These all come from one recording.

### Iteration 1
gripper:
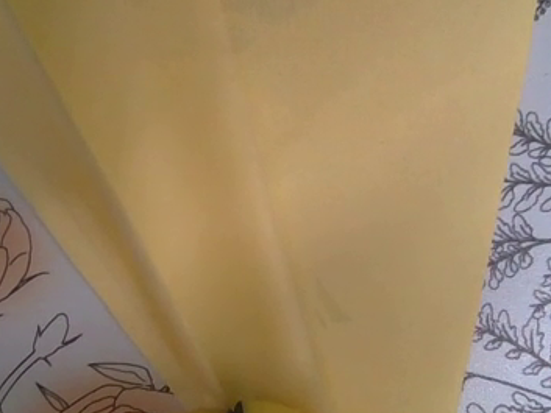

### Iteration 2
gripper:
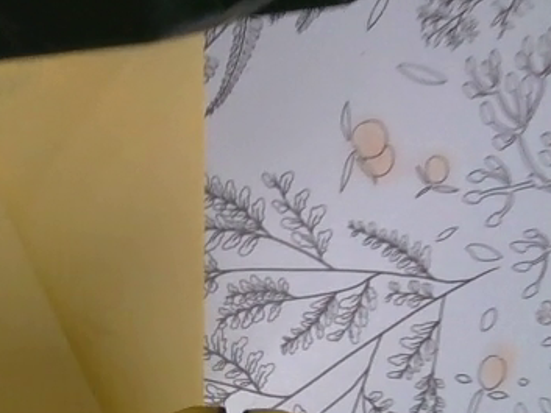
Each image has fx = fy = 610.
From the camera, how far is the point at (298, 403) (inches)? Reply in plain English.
Estimated at 5.3 in.
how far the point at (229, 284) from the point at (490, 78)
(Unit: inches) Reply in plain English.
Around 3.4 in.
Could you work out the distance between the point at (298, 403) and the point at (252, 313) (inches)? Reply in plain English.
Looks like 0.9 in.
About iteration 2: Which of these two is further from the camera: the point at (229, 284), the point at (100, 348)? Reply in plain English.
Farther: the point at (229, 284)
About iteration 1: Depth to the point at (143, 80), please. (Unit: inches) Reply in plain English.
It's roughly 3.6 in from the lens.
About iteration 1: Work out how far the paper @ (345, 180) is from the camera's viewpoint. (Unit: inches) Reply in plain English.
Approximately 3.7 in.
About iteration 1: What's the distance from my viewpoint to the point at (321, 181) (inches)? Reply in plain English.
About 3.7 in from the camera.
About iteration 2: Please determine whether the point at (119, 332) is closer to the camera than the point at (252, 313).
yes
